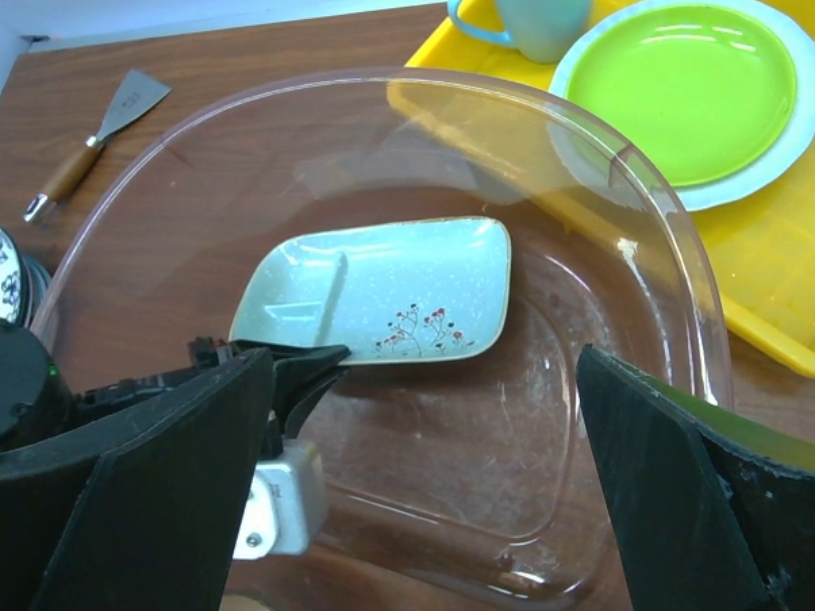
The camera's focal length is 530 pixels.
How far is the lime-green plate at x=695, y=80 beyond where the jaws currently end, along the gripper axis? I need it in inches. Answer in JSON. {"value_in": 11.1}
Looking at the image, how far left or right of the fingertips is the lime-green plate? I need it in inches. Answer in JSON. Use signs: + is right. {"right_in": 7.7}
